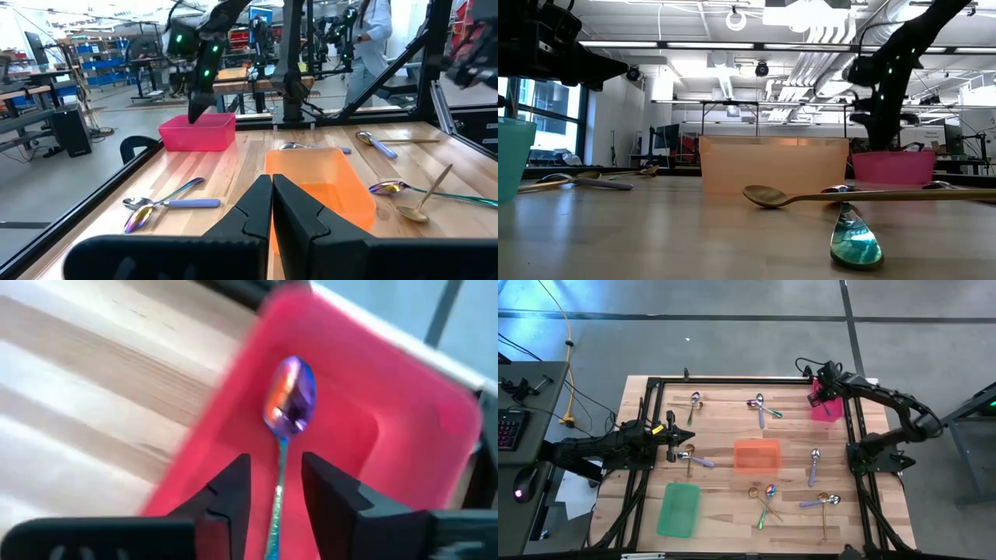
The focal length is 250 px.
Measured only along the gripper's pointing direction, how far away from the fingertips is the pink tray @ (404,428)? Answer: approx. 2.9 inches
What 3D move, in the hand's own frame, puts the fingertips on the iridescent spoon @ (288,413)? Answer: right 0.4 inches, then up 0.2 inches, then forward 2.2 inches
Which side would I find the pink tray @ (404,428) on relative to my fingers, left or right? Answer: right
